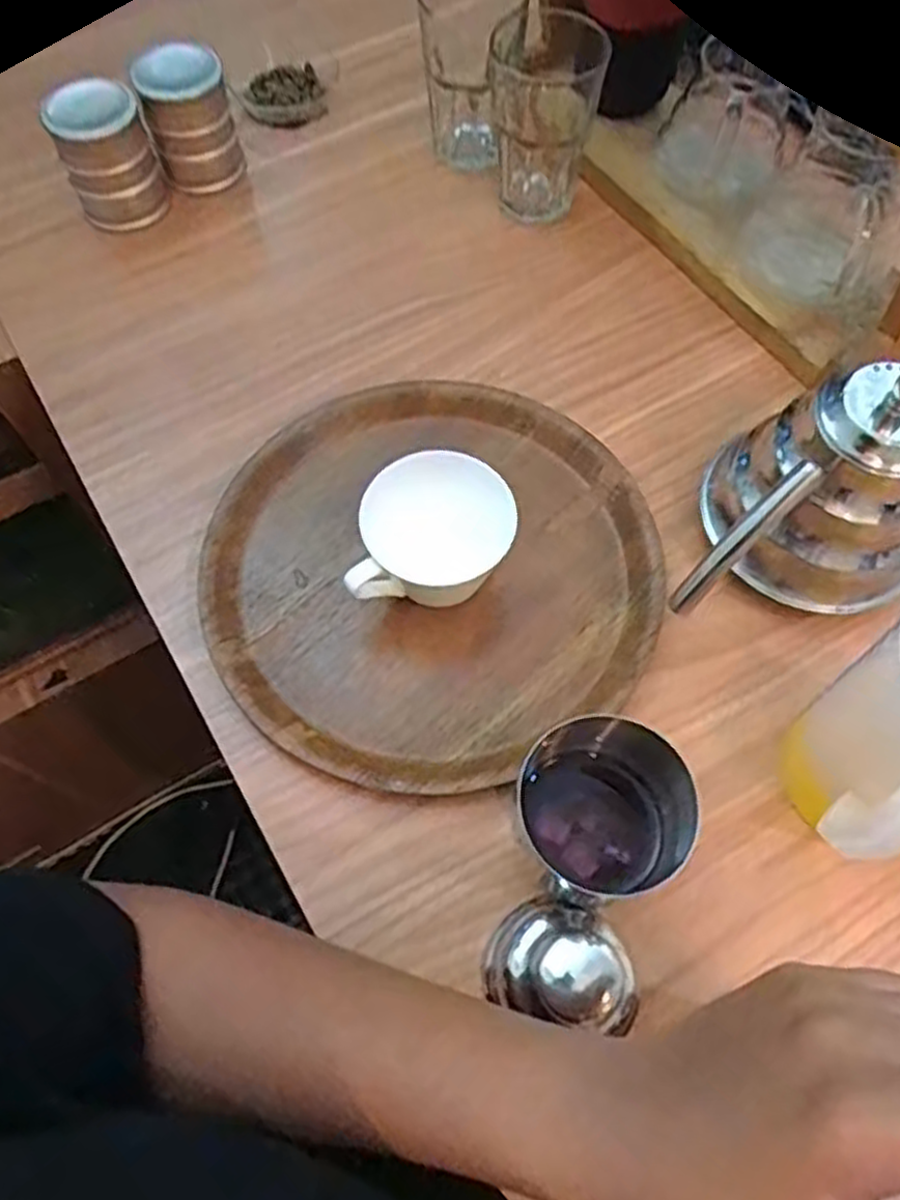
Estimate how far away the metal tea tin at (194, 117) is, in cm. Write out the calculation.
Opposite edges: (163, 43), (219, 192)
Real span ≈ 12.8 cm
Apparent span = √((219 - 163)² + (192 - 43)²) = 159 px
Focal length ≈ 790 px
Distance = focal length · real span / apparent span = 790 · 12.8 / 159 = 63.6 cm
